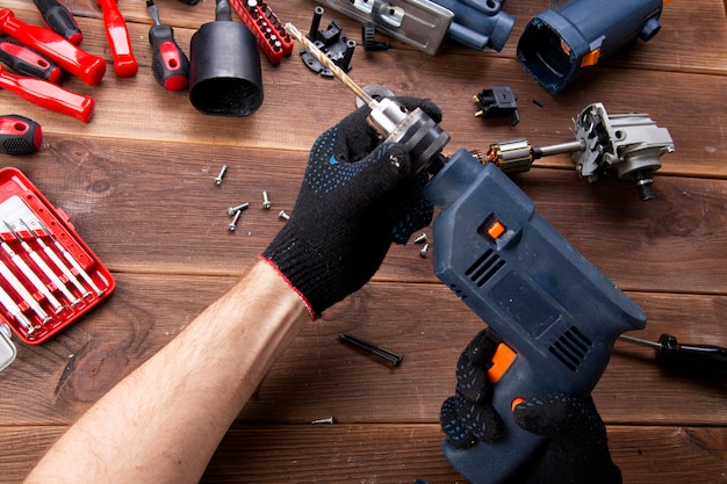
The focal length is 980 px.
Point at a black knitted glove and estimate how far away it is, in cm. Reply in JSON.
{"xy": [350, 211], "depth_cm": 80.5}
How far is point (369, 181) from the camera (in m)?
0.786
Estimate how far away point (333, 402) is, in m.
0.876
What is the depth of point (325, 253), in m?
0.824
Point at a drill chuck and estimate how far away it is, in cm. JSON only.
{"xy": [409, 132], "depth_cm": 77.5}
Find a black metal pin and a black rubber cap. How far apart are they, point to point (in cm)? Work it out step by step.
Black metal pin: pixel (373, 348), depth ≈ 89.1 cm
Black rubber cap: pixel (224, 70), depth ≈ 89.9 cm
Difference in the image plane ≈ 28.9 cm
Depth difference = 89.9 - 89.1 = 0.8 cm
Straight-line distance = sqrt(difference in the image plane^2 + depth difference^2) = sqrt(28.9^2 + 0.8^2) = 28.9 cm
